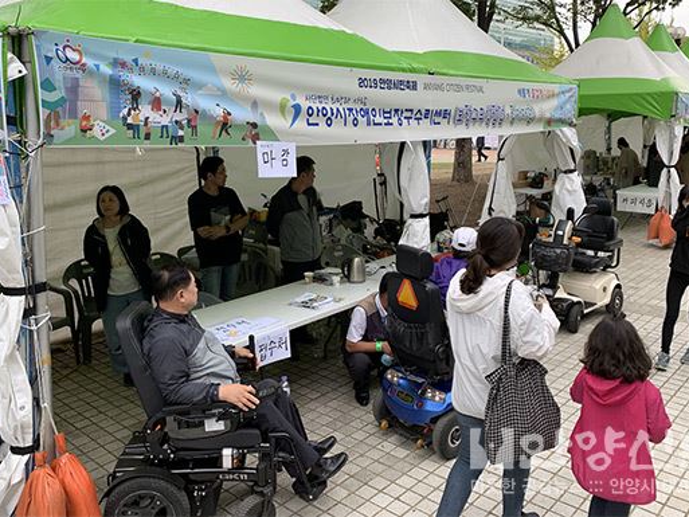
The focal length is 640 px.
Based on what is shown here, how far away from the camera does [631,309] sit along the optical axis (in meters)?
6.95

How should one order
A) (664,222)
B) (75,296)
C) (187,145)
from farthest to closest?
1. (664,222)
2. (75,296)
3. (187,145)

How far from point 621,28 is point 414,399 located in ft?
31.2

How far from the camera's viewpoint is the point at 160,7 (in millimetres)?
3623

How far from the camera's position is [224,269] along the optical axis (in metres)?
5.36

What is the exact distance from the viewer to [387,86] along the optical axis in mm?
4467

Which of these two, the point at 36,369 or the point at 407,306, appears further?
the point at 407,306

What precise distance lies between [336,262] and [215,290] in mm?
1763

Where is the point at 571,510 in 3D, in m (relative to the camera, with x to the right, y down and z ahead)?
(1.19, 1.32, 3.33)

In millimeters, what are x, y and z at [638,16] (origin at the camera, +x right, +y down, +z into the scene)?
(9259, -7609, 19963)

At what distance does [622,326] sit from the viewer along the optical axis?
8.23ft

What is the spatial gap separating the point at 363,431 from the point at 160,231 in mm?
3586

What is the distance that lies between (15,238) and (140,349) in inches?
28.0

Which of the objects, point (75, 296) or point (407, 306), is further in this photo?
point (75, 296)

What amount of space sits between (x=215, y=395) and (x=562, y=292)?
4368 mm

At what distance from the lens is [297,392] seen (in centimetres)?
485

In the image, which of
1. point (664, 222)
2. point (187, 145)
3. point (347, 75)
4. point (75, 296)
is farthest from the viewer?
point (664, 222)

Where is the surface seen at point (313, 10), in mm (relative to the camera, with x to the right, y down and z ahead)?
(-235, -1897, 4861)

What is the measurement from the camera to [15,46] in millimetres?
2616

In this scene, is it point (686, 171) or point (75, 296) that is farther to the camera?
point (686, 171)

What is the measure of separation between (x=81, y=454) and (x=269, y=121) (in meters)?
2.33

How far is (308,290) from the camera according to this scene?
16.5 ft

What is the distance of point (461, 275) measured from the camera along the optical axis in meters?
2.72
